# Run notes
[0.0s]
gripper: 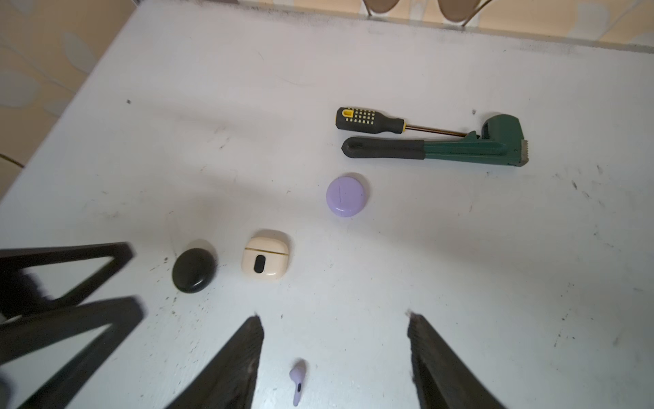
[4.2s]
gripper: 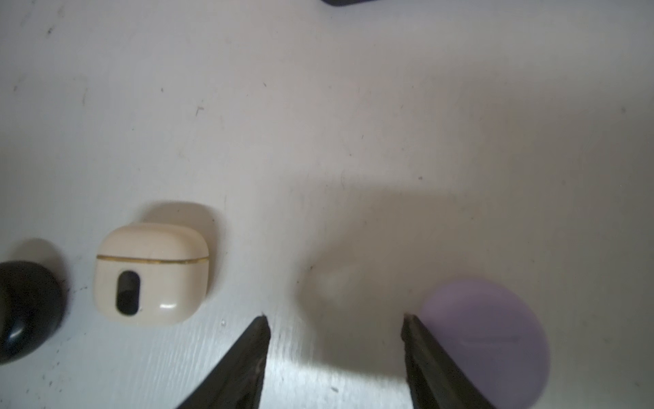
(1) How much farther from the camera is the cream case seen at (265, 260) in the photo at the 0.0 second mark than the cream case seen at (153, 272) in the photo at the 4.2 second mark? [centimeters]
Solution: 15.7
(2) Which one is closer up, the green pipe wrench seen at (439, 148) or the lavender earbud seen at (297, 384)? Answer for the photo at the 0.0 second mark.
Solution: lavender earbud
